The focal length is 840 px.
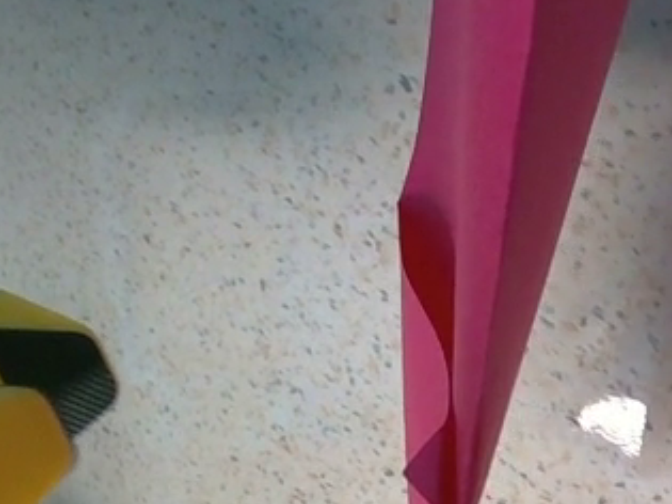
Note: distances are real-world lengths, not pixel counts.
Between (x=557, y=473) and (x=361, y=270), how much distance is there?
0.083m

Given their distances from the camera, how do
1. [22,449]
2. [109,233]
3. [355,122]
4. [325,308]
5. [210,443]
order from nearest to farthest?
[22,449] < [355,122] < [325,308] < [210,443] < [109,233]

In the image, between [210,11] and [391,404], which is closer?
[391,404]

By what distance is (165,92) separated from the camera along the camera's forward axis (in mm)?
310

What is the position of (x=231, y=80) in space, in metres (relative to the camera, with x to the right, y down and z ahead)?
(-0.032, -0.054, 0.279)

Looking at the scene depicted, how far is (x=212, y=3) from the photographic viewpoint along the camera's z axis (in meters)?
0.278

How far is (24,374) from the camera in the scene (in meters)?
0.163

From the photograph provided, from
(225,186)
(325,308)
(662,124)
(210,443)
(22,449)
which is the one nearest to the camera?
(22,449)

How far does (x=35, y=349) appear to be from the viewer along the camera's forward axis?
0.533ft

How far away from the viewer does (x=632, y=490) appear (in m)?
0.193

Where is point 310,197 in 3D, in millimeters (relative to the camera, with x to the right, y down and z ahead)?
(-7, -16, 262)

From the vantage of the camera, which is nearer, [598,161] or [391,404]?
[598,161]

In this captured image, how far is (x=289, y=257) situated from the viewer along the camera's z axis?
10.91 inches

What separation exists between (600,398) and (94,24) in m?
0.239

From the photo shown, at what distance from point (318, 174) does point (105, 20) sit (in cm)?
12.3

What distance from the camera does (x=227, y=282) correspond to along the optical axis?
30.8cm

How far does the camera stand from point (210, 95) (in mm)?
290

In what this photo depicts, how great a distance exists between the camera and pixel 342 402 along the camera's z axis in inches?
10.70

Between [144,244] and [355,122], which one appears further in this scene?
[144,244]

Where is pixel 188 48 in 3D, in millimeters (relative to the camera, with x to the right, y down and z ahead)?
(-48, -67, 294)

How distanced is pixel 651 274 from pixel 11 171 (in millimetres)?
336

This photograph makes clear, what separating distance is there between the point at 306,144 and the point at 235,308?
0.250 ft

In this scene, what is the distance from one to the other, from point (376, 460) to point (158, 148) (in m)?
0.141
